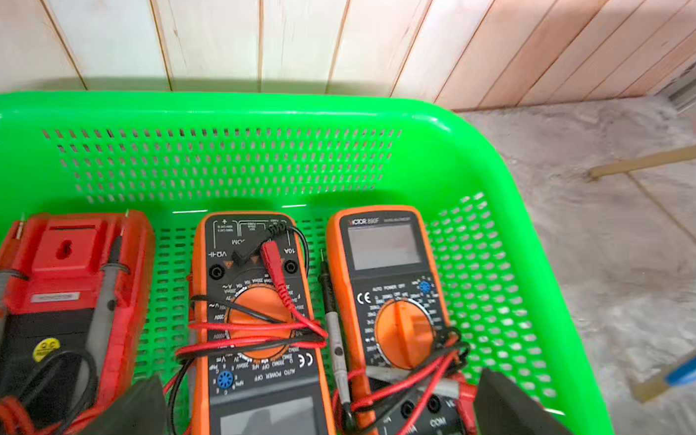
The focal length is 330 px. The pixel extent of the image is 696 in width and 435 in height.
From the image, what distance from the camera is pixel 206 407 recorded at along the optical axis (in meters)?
0.183

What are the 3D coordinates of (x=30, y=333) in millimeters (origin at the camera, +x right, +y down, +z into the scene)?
(-175, 60, 172)

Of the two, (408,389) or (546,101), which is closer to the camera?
(408,389)

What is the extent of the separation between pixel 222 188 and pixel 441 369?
19.7cm

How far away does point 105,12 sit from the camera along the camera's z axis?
203mm

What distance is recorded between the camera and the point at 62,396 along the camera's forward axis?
0.161 m

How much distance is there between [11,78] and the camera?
0.217 metres

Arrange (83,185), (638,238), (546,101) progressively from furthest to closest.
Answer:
(546,101)
(638,238)
(83,185)

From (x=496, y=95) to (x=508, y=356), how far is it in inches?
11.99

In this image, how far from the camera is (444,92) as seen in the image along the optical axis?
1.259 ft

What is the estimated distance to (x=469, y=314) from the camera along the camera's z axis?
0.258m

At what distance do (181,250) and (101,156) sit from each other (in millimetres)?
86

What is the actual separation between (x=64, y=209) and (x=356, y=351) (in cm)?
23.3

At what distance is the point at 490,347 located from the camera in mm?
240

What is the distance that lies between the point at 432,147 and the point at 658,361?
11.53 inches

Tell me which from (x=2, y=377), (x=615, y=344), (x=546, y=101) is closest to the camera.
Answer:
(x=2, y=377)

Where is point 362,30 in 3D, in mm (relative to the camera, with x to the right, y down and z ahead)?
(12, -150, 280)

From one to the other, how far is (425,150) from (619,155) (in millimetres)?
334

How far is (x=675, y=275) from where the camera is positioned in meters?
0.392

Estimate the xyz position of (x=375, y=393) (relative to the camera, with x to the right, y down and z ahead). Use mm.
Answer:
(15, 98, 207)

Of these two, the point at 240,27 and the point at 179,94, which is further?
the point at 240,27

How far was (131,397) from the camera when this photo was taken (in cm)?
7.6
